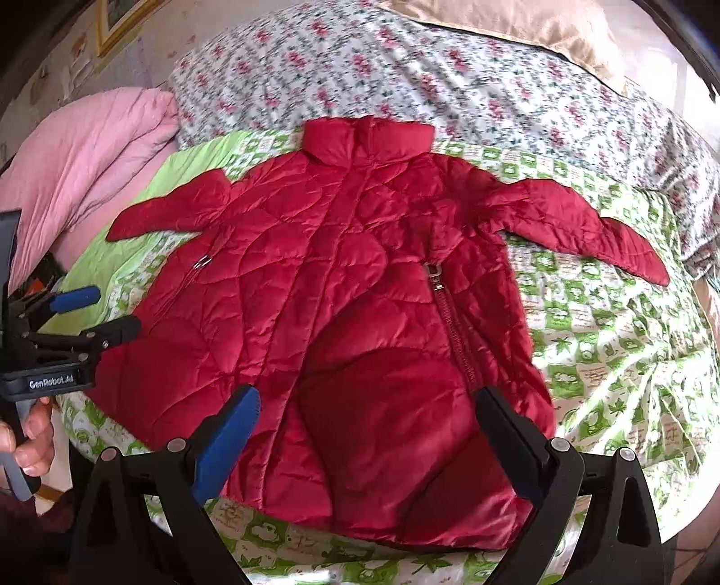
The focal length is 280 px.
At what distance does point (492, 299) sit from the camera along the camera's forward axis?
25.7 cm

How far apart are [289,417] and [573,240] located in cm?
42.0

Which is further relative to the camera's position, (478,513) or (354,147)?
(354,147)

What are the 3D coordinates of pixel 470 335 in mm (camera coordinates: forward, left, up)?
(243, -98, -25)

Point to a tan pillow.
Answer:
(508, 27)

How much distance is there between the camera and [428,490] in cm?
14.7

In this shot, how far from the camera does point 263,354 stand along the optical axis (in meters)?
0.259

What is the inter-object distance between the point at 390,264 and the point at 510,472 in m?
0.272

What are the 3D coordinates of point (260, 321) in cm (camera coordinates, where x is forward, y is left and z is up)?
(27.9, 11.0, -1.5)

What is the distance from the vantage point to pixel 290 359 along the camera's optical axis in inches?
10.06

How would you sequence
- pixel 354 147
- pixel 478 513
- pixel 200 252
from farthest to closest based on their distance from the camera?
pixel 354 147, pixel 200 252, pixel 478 513

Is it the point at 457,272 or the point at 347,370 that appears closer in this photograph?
the point at 347,370

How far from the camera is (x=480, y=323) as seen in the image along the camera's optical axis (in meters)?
0.247

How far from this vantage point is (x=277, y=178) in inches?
18.26

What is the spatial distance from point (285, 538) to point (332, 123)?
0.655 meters

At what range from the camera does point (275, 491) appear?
17.3 centimetres

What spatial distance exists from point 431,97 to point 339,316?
503mm

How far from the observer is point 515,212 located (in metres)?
0.324
